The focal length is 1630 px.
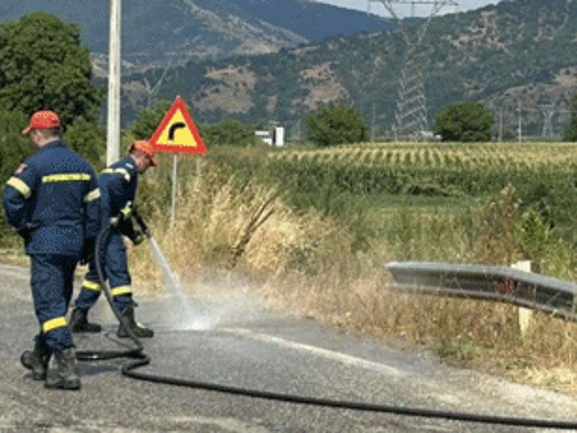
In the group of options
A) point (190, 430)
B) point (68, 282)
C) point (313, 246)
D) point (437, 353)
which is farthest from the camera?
point (313, 246)

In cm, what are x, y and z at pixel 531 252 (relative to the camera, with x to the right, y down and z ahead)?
(243, 36, 1619)

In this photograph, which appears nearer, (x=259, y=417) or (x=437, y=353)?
(x=259, y=417)

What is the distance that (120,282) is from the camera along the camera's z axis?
1474 centimetres

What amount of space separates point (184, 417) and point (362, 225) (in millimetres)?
13841

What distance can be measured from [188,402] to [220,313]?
6513mm

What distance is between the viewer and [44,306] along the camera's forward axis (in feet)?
38.8

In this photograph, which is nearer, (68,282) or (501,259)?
(68,282)

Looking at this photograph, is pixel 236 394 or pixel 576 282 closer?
pixel 236 394

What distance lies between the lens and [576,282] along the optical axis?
13916mm

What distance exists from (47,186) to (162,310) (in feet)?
21.5

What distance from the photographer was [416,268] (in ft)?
49.6

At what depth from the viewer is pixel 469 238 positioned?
1740cm

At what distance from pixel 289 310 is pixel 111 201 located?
3.68 m

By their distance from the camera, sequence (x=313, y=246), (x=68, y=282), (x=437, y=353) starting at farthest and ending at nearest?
(x=313, y=246), (x=437, y=353), (x=68, y=282)

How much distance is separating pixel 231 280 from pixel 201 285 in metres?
0.41

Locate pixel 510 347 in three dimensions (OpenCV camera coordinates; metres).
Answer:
(1.91, 1.13, 13.98)

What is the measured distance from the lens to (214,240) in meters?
22.3

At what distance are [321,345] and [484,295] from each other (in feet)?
5.45

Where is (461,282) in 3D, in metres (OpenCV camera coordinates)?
(1.53, 0.58, 14.38)

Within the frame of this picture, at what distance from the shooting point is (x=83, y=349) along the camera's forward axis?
1378 cm

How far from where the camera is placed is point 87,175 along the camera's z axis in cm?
1195

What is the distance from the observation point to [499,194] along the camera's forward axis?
17.9 metres
